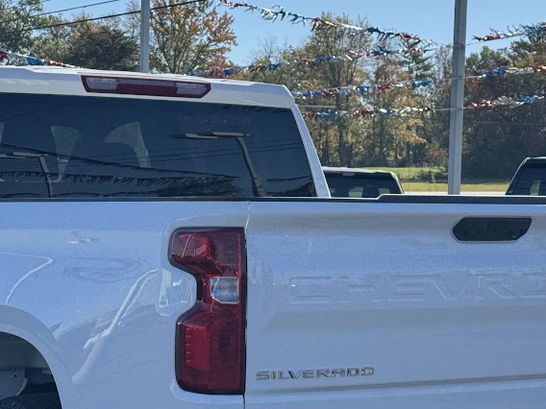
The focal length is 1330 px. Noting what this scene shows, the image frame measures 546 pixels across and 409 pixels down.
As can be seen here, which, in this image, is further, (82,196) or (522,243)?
(82,196)

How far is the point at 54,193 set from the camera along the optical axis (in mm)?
5728

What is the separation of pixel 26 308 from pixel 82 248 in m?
0.33

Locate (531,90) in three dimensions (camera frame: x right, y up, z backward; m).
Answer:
(9.86, 4.33, -51.85)

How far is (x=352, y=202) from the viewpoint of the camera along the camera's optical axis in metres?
4.11

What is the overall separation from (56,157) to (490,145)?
5004cm

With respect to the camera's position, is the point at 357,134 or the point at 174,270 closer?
the point at 174,270

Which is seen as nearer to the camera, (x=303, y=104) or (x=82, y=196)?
(x=82, y=196)

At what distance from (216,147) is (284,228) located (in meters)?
2.32

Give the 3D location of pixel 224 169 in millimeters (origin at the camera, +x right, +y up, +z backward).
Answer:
(-225, 162, -6166)

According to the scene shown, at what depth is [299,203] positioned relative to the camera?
3988mm

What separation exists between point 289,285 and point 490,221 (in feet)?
2.54

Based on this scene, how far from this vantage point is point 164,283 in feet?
13.0

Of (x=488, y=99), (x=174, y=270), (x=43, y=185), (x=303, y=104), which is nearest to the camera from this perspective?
(x=174, y=270)

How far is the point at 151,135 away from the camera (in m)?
6.01

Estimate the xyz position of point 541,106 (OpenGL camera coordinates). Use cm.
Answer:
(1091, 398, -5505)

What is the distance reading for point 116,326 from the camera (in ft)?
13.4

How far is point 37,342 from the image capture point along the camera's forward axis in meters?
4.40

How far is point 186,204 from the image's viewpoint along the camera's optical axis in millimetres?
3991

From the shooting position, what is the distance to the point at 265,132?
6384 millimetres

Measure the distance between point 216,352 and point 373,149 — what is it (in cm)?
5749

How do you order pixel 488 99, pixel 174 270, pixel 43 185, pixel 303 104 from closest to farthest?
pixel 174 270
pixel 43 185
pixel 303 104
pixel 488 99

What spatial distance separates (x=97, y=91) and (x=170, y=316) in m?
2.23
